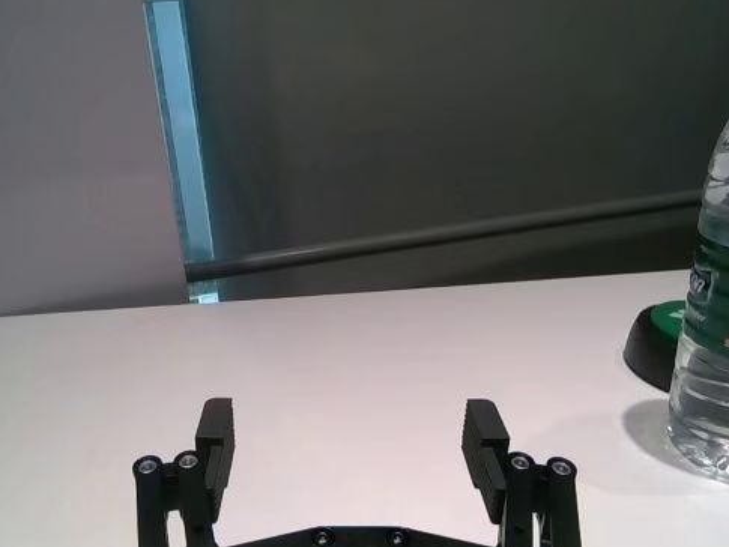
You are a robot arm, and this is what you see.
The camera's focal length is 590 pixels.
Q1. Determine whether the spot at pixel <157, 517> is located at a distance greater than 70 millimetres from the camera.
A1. Yep.

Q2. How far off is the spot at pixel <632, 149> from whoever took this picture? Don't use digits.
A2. Nine hundred thirty-five millimetres.

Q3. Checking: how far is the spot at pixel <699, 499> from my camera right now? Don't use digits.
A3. Two hundred ninety-three millimetres.

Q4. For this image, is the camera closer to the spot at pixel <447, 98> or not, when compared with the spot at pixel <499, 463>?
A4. Nope.

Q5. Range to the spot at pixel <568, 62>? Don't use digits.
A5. Eight hundred sixty-two millimetres.

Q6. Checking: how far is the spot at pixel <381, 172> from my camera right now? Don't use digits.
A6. Eight hundred sixty-five millimetres.

